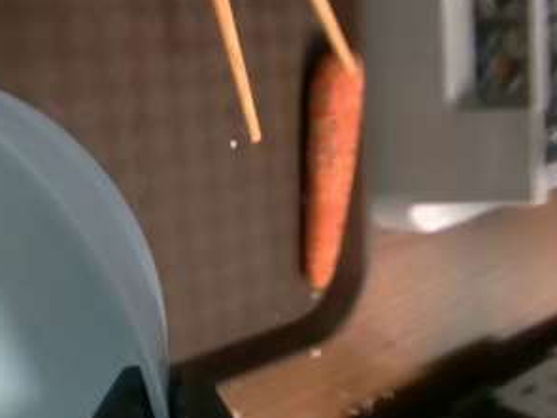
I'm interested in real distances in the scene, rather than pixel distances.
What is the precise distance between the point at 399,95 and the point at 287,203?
0.082 m

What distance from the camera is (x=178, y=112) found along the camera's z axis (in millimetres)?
286

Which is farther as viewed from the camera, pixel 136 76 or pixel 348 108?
pixel 348 108

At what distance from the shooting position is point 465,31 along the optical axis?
31.4cm

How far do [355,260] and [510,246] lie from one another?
0.178 m

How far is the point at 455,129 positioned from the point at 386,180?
52mm

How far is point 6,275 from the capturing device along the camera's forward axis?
0.121 meters

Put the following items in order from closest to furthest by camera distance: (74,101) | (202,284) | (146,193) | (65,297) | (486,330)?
(65,297) → (74,101) → (146,193) → (202,284) → (486,330)

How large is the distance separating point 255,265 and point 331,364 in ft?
0.293

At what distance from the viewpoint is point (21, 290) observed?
0.401 feet

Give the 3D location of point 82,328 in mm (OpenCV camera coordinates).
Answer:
(-40, 25, 122)

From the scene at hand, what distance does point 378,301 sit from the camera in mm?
398

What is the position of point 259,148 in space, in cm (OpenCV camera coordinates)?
(-1.1, -3.1, 32.0)

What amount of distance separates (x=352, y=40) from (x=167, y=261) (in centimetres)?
15.3

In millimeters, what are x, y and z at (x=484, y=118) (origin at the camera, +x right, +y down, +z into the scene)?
(96, -44, 314)

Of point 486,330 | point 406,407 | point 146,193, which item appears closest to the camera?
point 146,193

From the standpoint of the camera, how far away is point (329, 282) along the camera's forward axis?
359mm

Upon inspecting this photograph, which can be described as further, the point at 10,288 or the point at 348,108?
the point at 348,108

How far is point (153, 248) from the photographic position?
0.940 ft

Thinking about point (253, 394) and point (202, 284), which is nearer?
point (202, 284)

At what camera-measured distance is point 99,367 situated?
0.404 feet

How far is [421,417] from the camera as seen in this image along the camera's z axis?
419 mm

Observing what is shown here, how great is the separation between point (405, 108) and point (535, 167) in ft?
0.232
